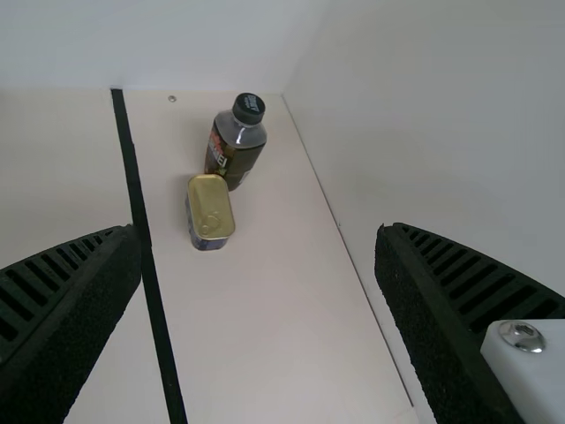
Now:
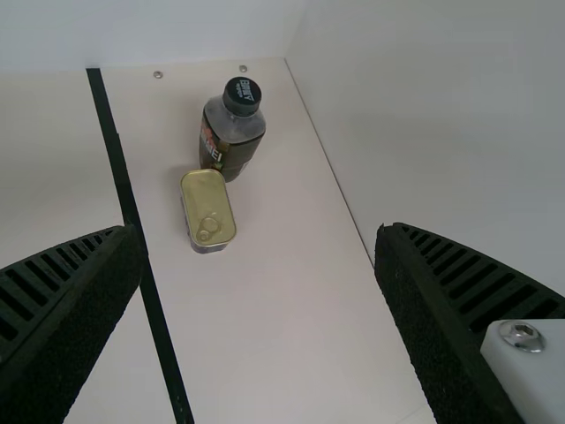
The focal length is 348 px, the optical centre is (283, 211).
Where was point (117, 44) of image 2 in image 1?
[141, 69]
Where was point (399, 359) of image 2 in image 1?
[384, 364]
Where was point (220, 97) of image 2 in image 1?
[229, 109]
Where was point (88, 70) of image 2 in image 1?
[112, 90]
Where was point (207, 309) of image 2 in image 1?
[203, 301]
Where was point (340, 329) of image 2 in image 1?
[328, 330]
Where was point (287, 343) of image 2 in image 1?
[277, 339]
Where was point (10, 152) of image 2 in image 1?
[36, 150]
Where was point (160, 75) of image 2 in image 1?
[173, 99]
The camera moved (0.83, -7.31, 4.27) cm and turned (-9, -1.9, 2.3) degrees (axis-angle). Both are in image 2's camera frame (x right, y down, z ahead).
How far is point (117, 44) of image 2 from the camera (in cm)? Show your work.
Match in image 1: (141, 69)
Lens distortion: small
Without the rotation = (141, 69) rotated by (9, 1.9, -2.3) degrees = (137, 9)
Disparity in y = 9 - 44 = -35 px
Pixels from centre = 9 - 211 = -202 px
Depth = (focal length * move down - pixels from centre * move ahead) / disparity = (348 * (-7.31) - (-202) * 4.27) / (-35) = (-2543.88 - (-862.54)) / (-35) = -1681.34 / (-35) = 48.0 cm
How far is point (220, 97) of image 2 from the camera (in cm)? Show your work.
Match in image 1: (229, 109)
Lens distortion: small
Without the rotation = (229, 109) rotated by (9, 1.9, -2.3) degrees = (232, 49)
Disparity in y = 49 - 97 = -48 px
Pixels from centre = 49 - 211 = -162 px
Depth = (focal length * move down - pixels from centre * move ahead) / disparity = (348 * (-7.31) - (-162) * 4.27) / (-48) = (-2543.88 - (-691.74)) / (-48) = -1852.14 / (-48) = 38.6 cm
